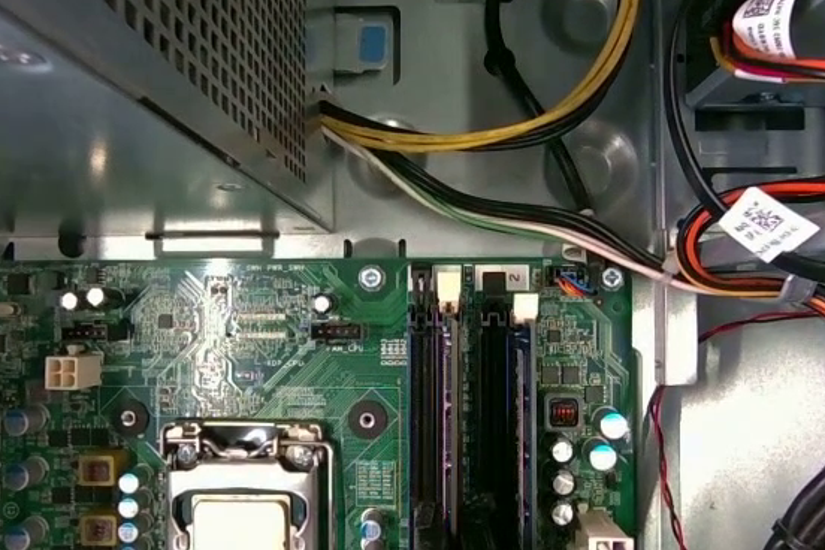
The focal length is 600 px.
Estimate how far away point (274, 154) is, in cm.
12.5
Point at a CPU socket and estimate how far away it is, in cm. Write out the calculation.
Pixel: (251, 490)
Edges: (166, 524), (333, 518)
Size in pixels = sqrt((333 - 166)^2 + (524 - 518)^2) = 167 px
Physical size ≈ 5.0 cm
Distance from the camera = focal length * physical size / size in pixels = 600 * 5.0 / 167 = 18.0 cm
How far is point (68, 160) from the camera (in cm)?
9.6
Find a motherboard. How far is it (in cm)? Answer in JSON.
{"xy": [171, 435], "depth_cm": 18.1}
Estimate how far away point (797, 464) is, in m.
0.19
